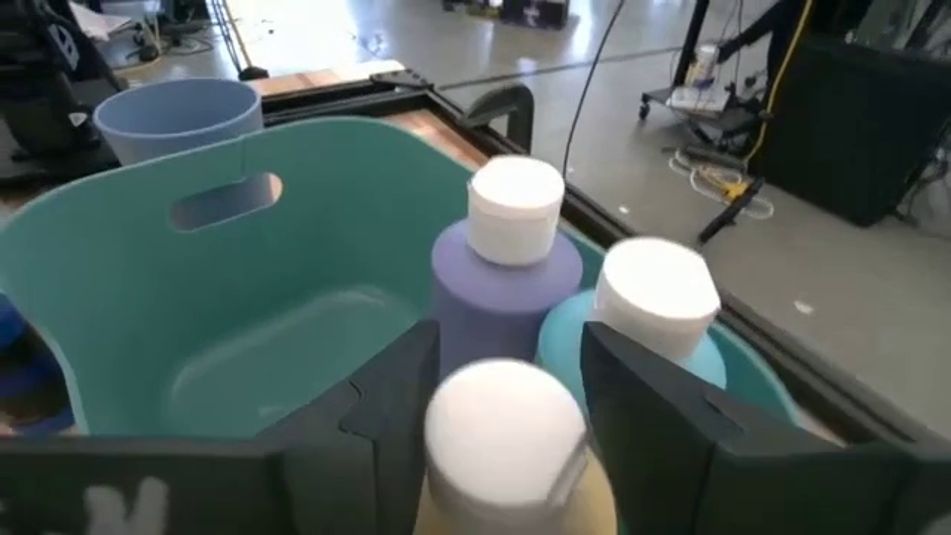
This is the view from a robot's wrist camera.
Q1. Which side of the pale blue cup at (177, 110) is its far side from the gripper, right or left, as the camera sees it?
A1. left

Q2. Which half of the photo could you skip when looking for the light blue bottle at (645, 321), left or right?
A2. left

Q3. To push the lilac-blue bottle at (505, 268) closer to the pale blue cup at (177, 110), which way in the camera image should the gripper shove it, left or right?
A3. left

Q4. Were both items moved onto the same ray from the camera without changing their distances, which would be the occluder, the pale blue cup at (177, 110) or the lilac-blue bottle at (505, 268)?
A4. the lilac-blue bottle

